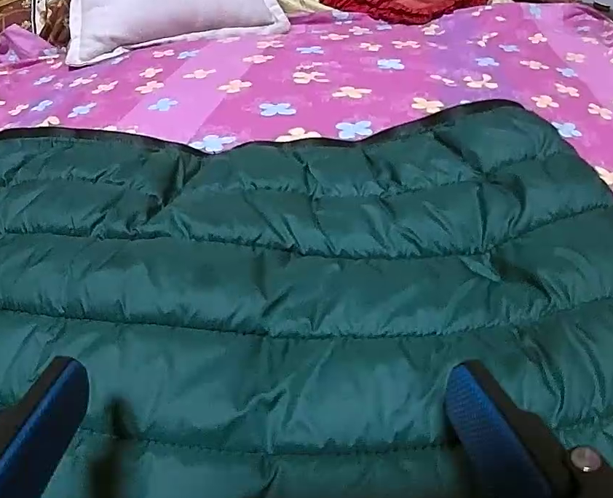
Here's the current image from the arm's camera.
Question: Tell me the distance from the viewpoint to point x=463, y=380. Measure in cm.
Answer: 11.1 cm

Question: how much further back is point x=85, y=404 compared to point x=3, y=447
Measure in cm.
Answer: 3.9 cm

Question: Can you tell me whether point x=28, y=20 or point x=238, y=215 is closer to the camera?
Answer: point x=238, y=215

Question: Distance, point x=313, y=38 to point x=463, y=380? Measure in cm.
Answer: 67.3 cm

